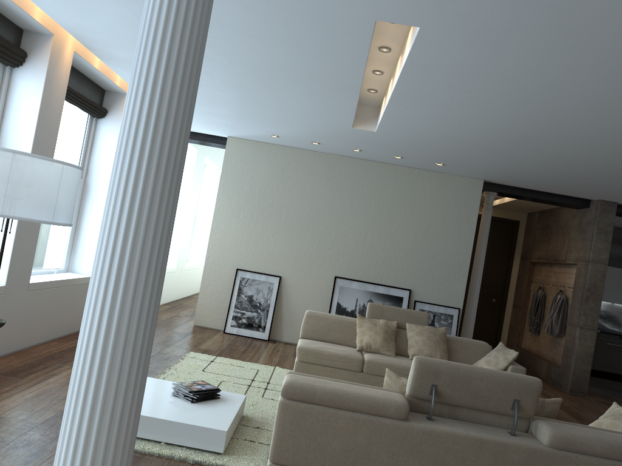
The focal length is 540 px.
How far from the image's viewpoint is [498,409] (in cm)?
329

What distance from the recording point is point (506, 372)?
10.8 ft

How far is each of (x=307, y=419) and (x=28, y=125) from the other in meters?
3.73

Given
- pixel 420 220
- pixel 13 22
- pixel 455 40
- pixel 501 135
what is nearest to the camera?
pixel 455 40

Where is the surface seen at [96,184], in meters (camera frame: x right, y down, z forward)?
(-2.68, -0.60, 6.73)

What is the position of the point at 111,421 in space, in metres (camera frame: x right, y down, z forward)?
(-0.46, 0.43, 1.24)

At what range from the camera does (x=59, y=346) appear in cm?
572

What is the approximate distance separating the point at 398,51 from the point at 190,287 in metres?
8.46

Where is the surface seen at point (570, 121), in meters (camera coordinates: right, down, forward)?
(2.31, -0.99, 4.78)

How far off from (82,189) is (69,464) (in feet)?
19.9

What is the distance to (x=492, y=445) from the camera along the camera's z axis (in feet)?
10.1

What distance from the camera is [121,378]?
1.25m

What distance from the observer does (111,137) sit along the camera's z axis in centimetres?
675

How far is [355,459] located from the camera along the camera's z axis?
3.10 metres

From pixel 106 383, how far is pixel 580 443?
9.36 feet

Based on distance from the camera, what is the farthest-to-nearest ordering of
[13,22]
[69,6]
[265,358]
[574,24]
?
[265,358] > [13,22] > [69,6] > [574,24]

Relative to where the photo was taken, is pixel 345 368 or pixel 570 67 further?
pixel 345 368

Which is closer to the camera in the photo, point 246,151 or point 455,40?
point 455,40

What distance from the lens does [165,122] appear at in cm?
126

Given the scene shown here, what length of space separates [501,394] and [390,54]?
118 inches

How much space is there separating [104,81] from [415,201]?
4.67 metres

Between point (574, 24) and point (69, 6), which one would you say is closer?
point (574, 24)

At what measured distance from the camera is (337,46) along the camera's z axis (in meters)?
4.00
